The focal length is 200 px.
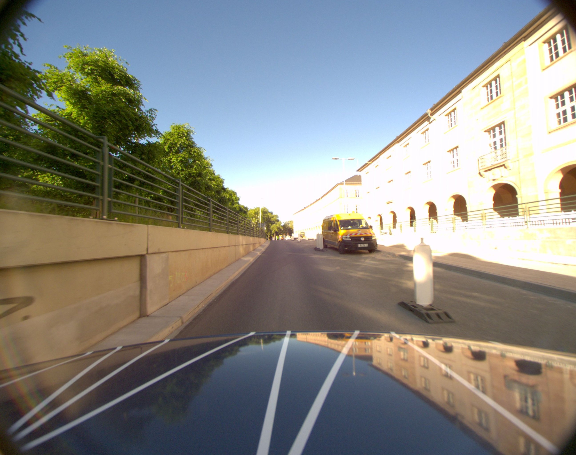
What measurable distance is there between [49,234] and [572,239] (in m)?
14.6

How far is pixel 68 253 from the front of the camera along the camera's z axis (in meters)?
2.25

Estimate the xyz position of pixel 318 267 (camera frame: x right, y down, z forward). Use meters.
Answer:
(1.26, 1.58, 8.58)

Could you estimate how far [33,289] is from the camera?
6.60 feet

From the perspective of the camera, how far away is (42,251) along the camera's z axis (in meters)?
2.00

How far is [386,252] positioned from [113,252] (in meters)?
11.3

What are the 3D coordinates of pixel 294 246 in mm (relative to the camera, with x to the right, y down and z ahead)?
(554, 1660, 19889)

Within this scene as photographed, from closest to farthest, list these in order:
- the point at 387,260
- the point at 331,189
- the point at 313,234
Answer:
the point at 387,260, the point at 331,189, the point at 313,234

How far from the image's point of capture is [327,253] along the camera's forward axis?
1337 centimetres

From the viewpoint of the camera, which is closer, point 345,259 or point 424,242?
point 345,259

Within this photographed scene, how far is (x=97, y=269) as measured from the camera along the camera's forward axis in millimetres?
2575

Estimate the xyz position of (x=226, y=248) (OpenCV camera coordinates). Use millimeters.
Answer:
(-2476, 756, 8006)

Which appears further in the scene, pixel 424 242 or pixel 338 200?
pixel 338 200

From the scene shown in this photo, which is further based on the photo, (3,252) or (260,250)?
(260,250)

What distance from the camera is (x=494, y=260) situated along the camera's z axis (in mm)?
9642

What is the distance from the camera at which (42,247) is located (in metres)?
2.01

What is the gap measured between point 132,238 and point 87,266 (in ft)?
2.57

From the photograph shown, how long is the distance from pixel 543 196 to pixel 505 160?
3516mm

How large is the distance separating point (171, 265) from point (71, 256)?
77.9 inches

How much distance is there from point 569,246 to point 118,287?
47.0ft

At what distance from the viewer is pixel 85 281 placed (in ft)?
8.30

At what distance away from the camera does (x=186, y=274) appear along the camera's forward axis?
478 cm

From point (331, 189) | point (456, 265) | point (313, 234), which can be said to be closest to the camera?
point (456, 265)
